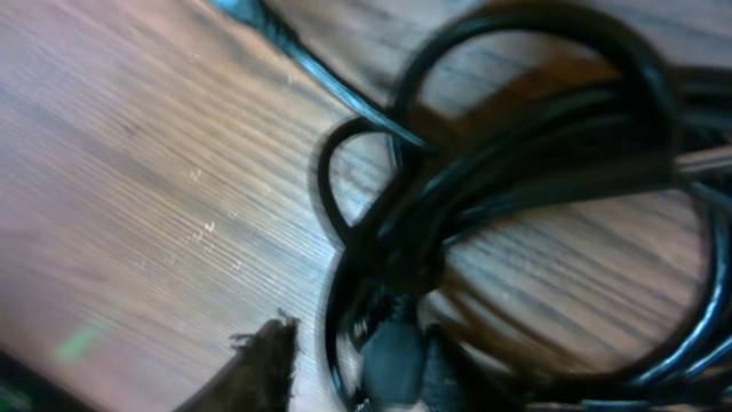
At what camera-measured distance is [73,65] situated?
0.13 m

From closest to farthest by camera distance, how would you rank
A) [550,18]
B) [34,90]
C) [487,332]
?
[550,18] → [487,332] → [34,90]

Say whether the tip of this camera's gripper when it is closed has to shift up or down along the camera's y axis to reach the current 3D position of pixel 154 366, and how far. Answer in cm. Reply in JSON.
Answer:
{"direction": "down", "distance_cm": 6.6}

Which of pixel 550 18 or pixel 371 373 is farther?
pixel 371 373

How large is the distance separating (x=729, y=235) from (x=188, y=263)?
18.0 cm

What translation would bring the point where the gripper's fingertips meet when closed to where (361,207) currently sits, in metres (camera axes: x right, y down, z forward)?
(0.000, -0.034, 0.020)

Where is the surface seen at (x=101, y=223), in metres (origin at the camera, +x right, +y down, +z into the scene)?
(-0.123, 0.009, 0.173)

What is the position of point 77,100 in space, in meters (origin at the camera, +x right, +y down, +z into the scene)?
(-0.108, -0.040, 0.139)

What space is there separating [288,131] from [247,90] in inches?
0.67

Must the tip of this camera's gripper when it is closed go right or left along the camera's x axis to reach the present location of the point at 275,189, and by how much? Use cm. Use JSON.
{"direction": "left", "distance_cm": 2.9}

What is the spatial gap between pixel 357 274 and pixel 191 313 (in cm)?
12.3

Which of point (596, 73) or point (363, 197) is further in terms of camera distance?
point (363, 197)

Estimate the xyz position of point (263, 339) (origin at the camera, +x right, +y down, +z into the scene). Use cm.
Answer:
(-4.5, 6.2, 17.0)

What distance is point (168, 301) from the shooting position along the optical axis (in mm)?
185

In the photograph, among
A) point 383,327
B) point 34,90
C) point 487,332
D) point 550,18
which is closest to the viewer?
point 550,18

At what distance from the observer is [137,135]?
13.6 centimetres

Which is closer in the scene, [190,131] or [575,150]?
[575,150]

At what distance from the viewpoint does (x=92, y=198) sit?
166 millimetres

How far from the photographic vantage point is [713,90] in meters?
0.07

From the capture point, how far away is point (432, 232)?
8.8 centimetres

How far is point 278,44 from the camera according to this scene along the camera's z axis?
10.0cm

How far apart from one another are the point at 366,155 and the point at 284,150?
27mm

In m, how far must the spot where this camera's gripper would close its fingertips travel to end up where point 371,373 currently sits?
0.01

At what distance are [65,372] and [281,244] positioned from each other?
0.945ft

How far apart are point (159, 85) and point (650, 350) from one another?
0.17 m

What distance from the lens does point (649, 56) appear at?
0.07m

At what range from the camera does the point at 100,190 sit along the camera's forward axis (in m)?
0.16
